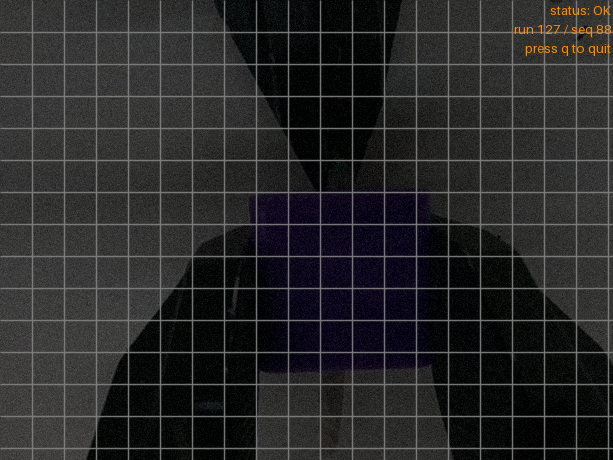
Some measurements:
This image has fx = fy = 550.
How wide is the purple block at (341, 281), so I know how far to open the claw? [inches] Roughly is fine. roughly 1 inch
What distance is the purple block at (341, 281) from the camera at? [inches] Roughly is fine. roughly 3 inches
